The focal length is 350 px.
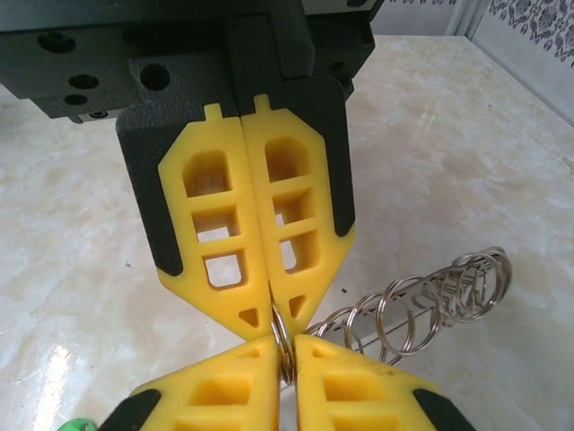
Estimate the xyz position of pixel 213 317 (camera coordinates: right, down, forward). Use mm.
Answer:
(-18, 24, 87)

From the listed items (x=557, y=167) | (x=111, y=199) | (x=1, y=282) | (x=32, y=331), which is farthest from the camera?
(x=557, y=167)

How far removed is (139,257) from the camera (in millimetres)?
274

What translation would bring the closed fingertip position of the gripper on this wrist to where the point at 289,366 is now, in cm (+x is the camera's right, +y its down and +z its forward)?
(0.0, 0.3, -0.2)

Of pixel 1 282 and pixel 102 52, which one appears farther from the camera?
pixel 1 282

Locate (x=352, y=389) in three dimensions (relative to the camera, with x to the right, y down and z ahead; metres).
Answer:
(0.013, 0.035, 0.072)

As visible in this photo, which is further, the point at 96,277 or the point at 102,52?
the point at 96,277

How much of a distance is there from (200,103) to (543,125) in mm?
523

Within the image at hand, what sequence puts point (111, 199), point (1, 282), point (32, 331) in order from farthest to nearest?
point (111, 199), point (1, 282), point (32, 331)

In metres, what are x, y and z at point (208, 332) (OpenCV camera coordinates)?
(-0.053, 0.077, 0.239)

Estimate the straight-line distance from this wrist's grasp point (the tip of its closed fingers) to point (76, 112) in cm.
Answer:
9.1

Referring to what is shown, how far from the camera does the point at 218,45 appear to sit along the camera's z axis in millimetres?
81

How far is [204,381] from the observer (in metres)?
0.07

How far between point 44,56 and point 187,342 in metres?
0.20

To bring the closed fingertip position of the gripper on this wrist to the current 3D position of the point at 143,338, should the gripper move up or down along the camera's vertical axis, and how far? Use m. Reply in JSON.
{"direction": "down", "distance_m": 0.044}

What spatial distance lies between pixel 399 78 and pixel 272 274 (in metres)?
0.50

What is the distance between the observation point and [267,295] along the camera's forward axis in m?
0.09

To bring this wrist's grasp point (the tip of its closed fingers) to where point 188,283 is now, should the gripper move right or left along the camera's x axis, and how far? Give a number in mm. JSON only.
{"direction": "left", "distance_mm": 24}

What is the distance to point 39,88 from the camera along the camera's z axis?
8.5 cm

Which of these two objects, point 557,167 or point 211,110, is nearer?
point 211,110

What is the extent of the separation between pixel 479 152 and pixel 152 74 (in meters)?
0.41

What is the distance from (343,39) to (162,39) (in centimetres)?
5.5

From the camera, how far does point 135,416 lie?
57 mm

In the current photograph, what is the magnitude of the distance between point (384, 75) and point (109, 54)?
49.7 cm

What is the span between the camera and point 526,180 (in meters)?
0.37

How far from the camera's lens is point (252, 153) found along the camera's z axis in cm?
8.1

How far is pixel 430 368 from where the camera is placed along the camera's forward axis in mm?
233
